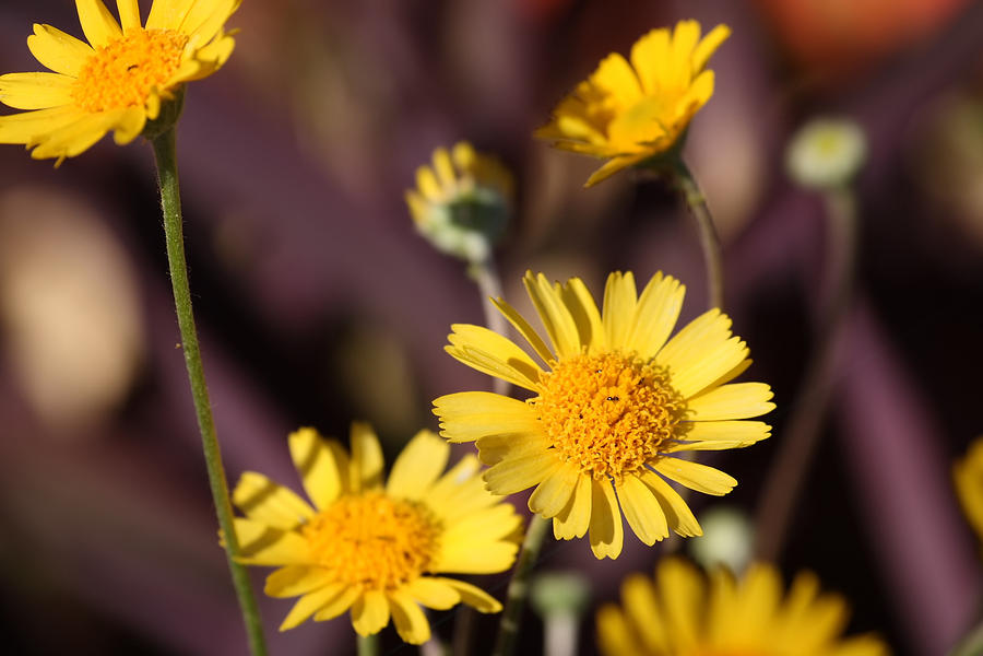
(1) In this picture, how far from the camera is the yellow flower in foreground @ column 607, row 407?
Solution: 0.142 meters.
(2) Depth of the flower disc floret @ column 607, row 412 from the viewer?
Solution: 0.141 meters.
(3) What's the distance from my viewpoint to the thin stem @ column 810, row 385?
Solution: 0.209 meters.
(4) Measure the straight-line distance from the flower stalk @ column 703, row 229 to the yellow flower in foreground @ column 607, row 407.
Solution: 0.026 meters.
(5) What distance separates the flower stalk @ column 703, row 229 from the camera?
Solution: 0.157 meters.
(6) what is distance of the surface at column 682, row 403 to the camera
Solution: 0.142 meters.
(7) What's the camera depth reading for the surface at column 410, row 536?
Solution: 0.150 meters.
